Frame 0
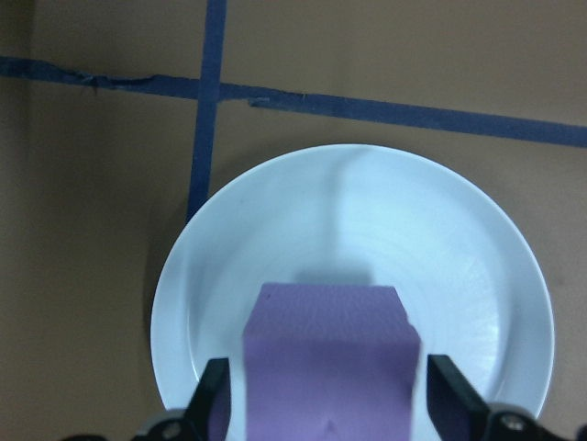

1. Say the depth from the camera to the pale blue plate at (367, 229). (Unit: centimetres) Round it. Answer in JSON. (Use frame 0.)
{"result_cm": 21}
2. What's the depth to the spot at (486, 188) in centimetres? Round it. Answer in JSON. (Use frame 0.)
{"result_cm": 22}
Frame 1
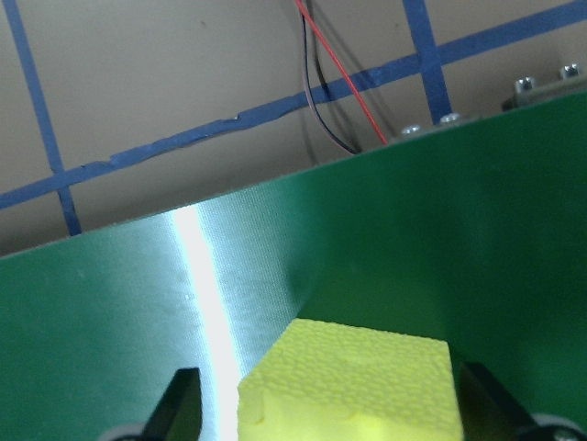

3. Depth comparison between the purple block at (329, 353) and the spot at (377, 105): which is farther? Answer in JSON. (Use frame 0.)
{"result": "spot at (377, 105)"}
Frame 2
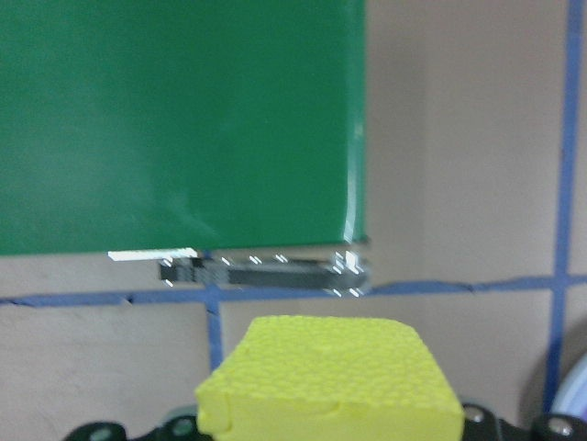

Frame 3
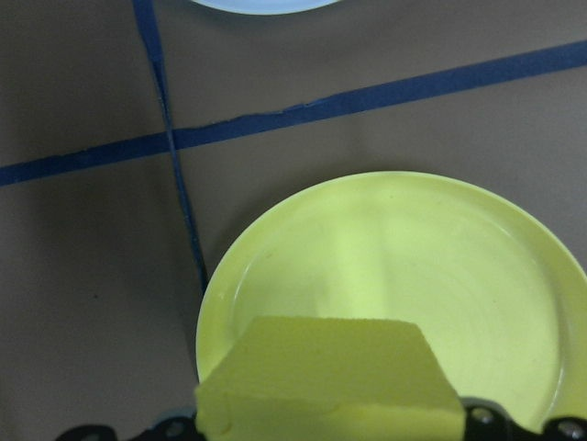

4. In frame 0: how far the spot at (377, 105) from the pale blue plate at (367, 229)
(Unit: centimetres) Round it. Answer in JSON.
{"result_cm": 6}
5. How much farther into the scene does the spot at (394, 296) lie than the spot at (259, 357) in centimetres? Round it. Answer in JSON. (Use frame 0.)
{"result_cm": 4}
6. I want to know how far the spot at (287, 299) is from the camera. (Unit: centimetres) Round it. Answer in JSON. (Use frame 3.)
{"result_cm": 23}
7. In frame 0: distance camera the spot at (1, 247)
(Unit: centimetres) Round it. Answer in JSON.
{"result_cm": 23}
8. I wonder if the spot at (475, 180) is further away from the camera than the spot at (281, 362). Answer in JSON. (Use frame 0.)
{"result": true}
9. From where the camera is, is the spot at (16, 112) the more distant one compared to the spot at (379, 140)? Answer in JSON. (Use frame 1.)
{"result": true}
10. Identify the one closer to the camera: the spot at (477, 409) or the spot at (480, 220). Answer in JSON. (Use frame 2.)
{"result": "spot at (477, 409)"}
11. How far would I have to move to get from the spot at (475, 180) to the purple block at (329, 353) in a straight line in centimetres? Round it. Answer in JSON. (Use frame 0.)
{"result_cm": 12}
